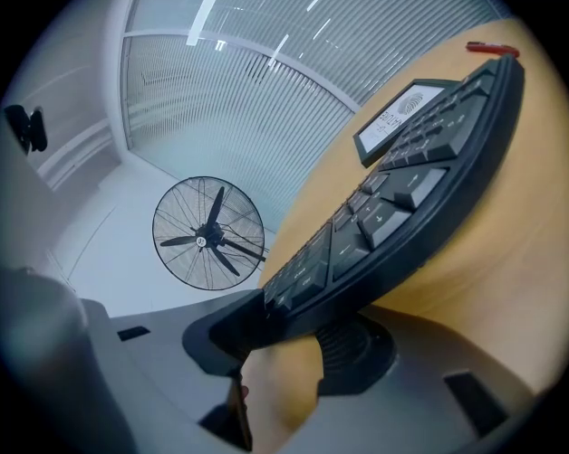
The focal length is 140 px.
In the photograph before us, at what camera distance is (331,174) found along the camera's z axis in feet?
1.07

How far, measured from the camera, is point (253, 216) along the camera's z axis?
0.82 m

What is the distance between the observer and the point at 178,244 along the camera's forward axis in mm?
760

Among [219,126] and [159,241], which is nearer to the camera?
[219,126]

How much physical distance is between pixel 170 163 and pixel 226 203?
2.321 feet

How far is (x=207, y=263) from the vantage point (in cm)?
82.7

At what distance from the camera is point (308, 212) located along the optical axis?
12.91 inches

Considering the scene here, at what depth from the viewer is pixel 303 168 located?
28.65 inches

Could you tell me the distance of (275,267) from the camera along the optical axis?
33.4 centimetres

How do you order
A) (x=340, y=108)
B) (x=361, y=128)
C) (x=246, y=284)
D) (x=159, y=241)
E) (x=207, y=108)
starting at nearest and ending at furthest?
1. (x=361, y=128)
2. (x=340, y=108)
3. (x=207, y=108)
4. (x=159, y=241)
5. (x=246, y=284)

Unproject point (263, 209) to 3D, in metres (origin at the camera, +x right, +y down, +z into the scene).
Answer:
(-0.168, -0.139, 1.068)

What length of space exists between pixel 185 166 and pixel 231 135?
0.53 meters

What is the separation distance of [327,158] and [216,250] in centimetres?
78.9

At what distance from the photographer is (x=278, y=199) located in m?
0.95

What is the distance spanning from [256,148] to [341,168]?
0.58 meters

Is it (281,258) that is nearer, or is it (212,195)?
(281,258)

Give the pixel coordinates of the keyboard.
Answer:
(396,212)

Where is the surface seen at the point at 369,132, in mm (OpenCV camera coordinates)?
(170, -191, 218)
